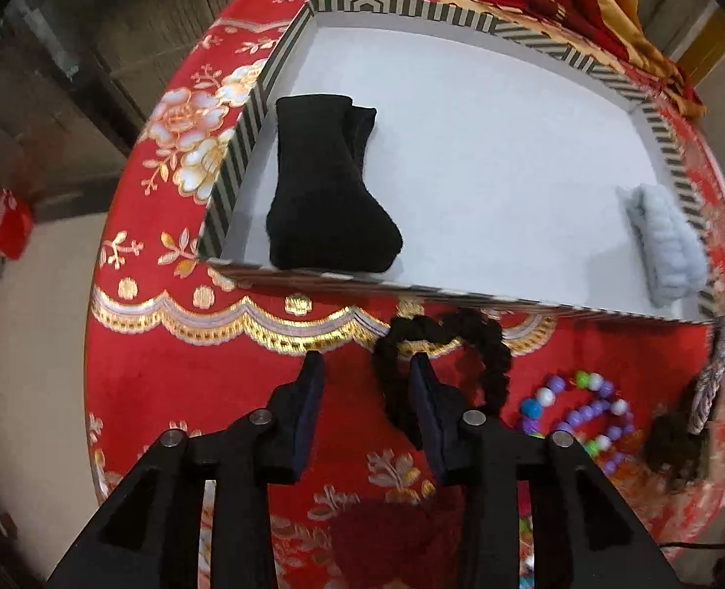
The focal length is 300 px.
d(the dark red bow near column 394, row 539, point column 344, row 470)	4.2 cm
more distant of the striped-rim tray near column 251, row 116 / point column 466, row 147	point column 466, row 147
estimated depth of point column 181, row 108	15.2 cm
greater camera distance (point column 344, row 470, point column 446, row 53)	point column 446, row 53
the dark red bow near column 394, row 539 camera depth	10.5 cm
point column 339, row 121 depth from viewpoint	12.3 cm
